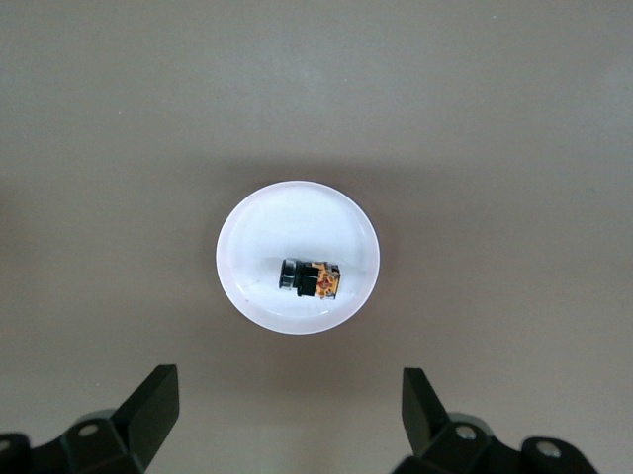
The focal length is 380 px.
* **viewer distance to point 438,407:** 0.12 metres.
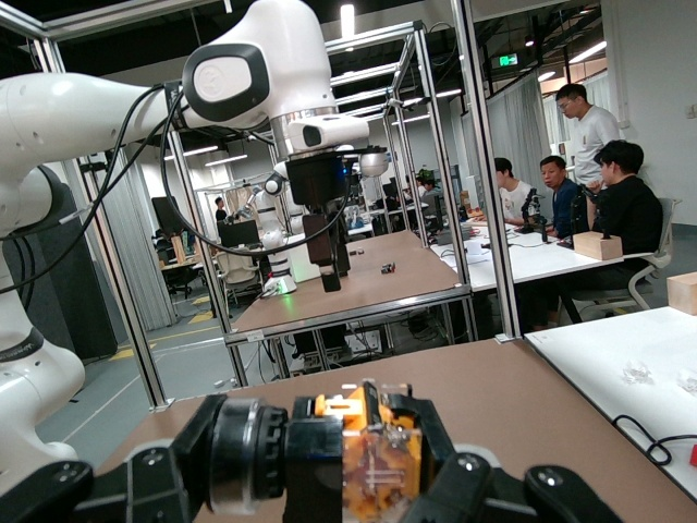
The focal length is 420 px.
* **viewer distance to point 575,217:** 2.27 metres.
